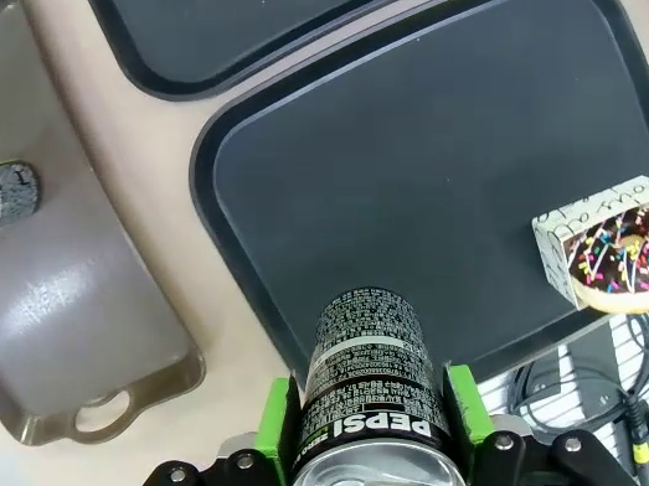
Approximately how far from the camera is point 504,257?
0.311 meters

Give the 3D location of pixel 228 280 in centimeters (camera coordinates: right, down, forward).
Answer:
(-7.2, 2.8, 32.9)

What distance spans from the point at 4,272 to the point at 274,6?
0.326 m

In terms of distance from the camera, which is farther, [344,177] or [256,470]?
[344,177]

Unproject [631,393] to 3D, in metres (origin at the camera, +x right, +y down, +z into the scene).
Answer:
(0.424, 0.202, 0.493)

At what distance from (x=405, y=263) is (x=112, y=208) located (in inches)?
8.81

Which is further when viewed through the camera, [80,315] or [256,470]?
[80,315]

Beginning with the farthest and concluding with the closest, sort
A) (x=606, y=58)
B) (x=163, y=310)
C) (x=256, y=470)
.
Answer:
1. (x=163, y=310)
2. (x=606, y=58)
3. (x=256, y=470)

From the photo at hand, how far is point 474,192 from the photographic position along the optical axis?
30.0cm

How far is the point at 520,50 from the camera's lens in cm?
27.0

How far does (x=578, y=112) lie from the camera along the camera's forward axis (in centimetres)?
27.8

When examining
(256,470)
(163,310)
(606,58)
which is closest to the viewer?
(256,470)

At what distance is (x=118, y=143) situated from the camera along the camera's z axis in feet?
1.007

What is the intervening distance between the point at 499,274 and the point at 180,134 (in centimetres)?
25.4

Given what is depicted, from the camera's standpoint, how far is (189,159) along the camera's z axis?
0.308 m

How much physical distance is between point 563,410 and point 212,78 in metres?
0.564

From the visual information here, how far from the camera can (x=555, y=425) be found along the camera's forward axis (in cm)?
51.5

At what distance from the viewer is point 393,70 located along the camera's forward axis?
0.282m

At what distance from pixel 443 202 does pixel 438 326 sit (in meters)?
0.096

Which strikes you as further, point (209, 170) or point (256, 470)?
point (209, 170)

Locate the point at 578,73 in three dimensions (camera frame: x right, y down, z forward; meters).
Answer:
(0.179, -0.125, 0.270)

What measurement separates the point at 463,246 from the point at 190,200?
20.0cm

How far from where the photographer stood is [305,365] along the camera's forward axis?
0.340 metres
